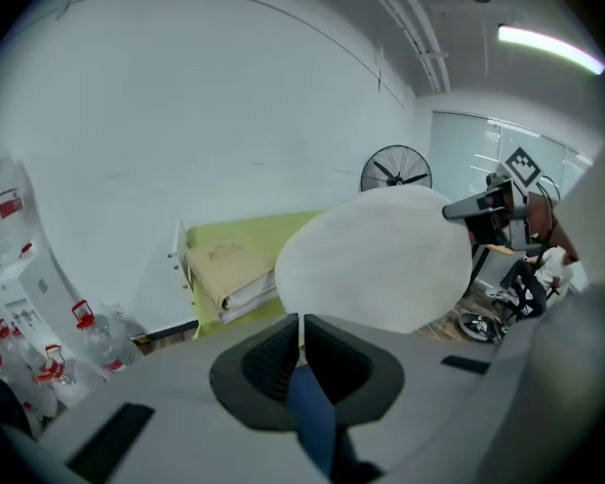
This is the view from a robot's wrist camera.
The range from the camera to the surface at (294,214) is 106.4 cm.
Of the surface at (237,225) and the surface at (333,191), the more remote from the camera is the surface at (333,191).
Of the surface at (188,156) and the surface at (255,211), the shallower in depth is the surface at (188,156).
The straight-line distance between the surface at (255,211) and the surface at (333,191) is 72.3 cm.
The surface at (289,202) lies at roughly 108.4 cm from the camera.
